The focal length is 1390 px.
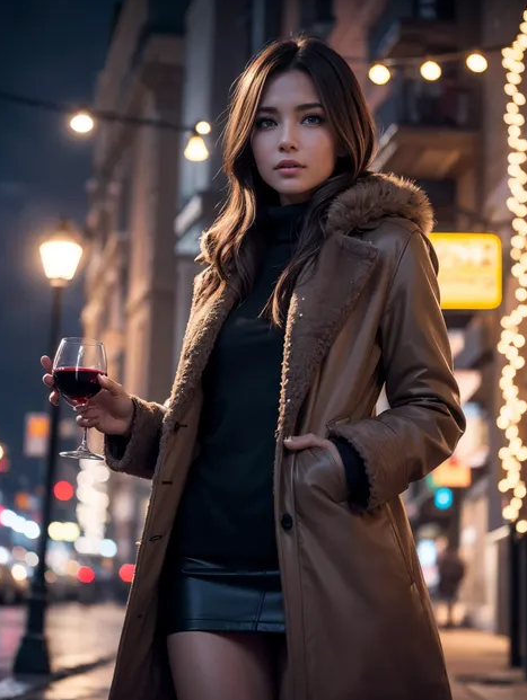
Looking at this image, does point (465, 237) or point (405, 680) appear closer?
point (405, 680)

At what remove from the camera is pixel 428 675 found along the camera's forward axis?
9.87 feet

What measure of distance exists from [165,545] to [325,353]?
0.58 m

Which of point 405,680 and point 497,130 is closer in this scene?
point 405,680

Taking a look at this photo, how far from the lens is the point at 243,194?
140 inches

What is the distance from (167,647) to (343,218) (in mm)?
1074

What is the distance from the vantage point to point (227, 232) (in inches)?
139

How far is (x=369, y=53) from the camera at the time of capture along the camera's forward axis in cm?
3008

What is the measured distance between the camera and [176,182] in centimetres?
5635

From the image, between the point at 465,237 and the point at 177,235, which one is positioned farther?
the point at 177,235

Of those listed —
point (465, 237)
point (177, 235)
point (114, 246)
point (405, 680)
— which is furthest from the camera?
point (114, 246)

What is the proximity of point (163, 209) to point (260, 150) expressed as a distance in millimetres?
52714

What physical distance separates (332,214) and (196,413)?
568 mm

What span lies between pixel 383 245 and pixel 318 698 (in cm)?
104

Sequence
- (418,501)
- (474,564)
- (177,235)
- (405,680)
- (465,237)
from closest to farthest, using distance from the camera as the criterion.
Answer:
(405,680) → (465,237) → (474,564) → (418,501) → (177,235)

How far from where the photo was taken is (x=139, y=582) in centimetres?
317

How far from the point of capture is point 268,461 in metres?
3.11

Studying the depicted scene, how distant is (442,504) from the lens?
2775cm

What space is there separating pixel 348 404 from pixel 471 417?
26.3 m

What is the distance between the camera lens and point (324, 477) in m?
2.96

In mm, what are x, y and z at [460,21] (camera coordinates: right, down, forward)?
(3756, -6246, 26520)

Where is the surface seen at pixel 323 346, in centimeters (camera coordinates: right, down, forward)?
(13, -1, 310)

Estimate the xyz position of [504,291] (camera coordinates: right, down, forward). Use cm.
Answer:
(363, -88, 2094)
